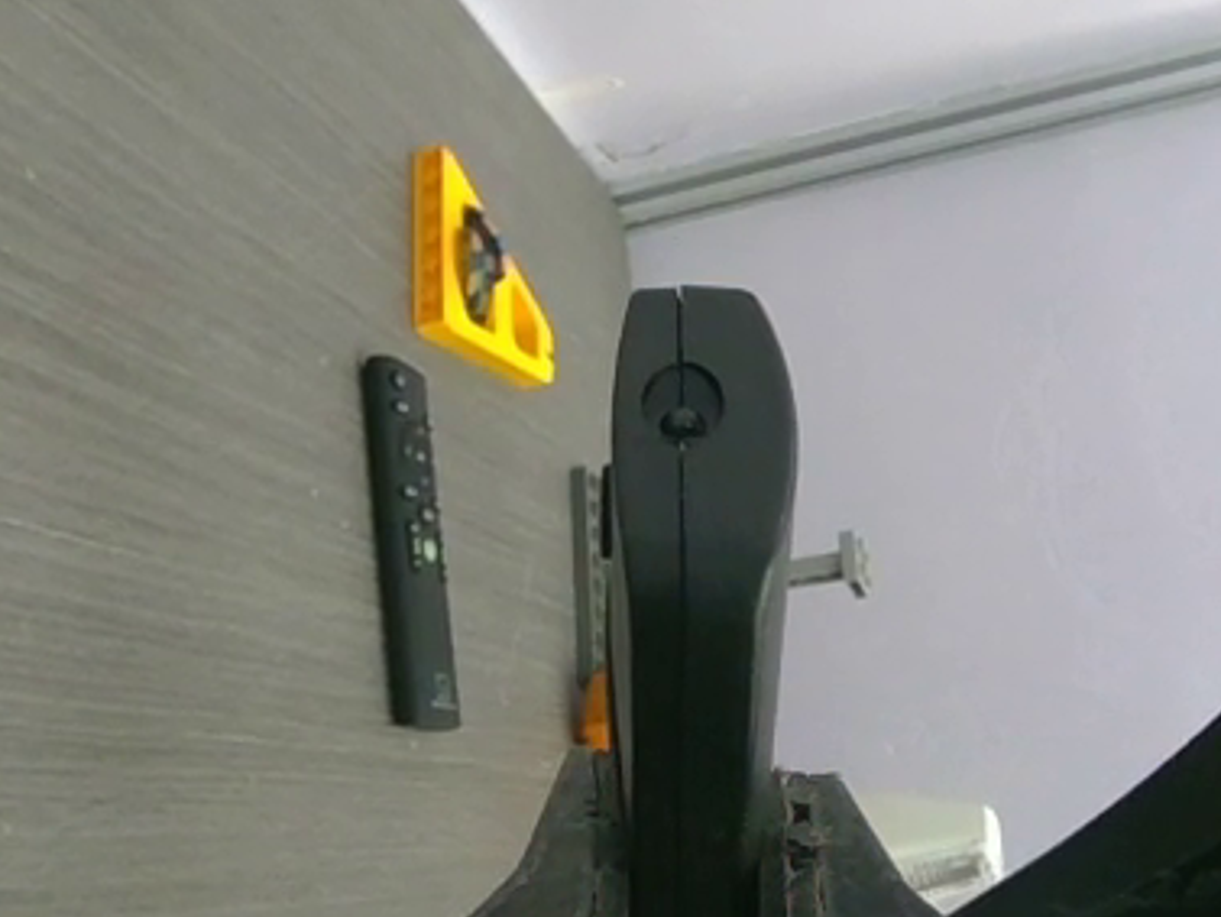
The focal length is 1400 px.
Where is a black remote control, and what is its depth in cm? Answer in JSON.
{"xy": [399, 429], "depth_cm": 56.8}
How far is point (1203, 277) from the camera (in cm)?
93.2
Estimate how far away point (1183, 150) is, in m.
0.948
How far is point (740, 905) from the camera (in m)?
0.112
